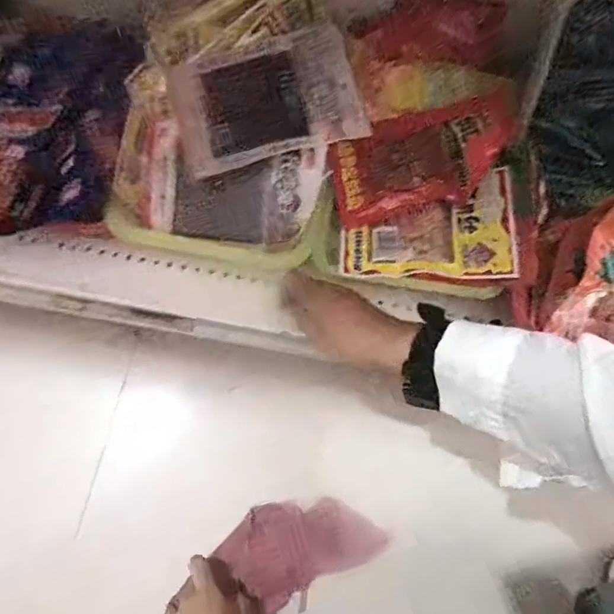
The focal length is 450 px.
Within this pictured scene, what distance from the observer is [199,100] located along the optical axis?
1.469 feet

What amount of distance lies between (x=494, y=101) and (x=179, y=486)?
87.0 cm

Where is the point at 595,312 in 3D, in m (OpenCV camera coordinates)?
(0.241, 0.005, 0.378)

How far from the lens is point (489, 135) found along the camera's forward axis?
41.2cm

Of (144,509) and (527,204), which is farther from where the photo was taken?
(144,509)

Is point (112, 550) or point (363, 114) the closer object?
point (363, 114)

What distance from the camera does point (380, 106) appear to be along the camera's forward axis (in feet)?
1.444

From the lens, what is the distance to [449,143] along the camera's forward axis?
42.5cm

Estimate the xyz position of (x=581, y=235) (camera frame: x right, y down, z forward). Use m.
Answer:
(0.225, -0.059, 0.372)

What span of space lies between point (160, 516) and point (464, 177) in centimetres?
82.8

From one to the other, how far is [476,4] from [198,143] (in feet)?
0.934

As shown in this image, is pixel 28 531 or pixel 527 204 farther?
pixel 28 531

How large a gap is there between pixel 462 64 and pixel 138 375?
80.7cm

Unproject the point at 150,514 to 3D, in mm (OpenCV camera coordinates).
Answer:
(-302, 402, 877)

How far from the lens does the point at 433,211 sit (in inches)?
16.78

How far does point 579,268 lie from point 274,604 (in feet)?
1.456

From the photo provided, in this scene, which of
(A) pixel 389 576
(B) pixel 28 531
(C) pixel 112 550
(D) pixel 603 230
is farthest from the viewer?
(C) pixel 112 550

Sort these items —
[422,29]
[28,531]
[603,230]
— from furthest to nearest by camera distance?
[28,531]
[422,29]
[603,230]

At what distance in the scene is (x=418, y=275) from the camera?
0.409 metres

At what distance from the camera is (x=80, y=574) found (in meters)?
0.757

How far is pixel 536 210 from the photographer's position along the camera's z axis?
39.1 centimetres

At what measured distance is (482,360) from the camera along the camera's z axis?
0.980ft

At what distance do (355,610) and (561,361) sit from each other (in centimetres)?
36.9
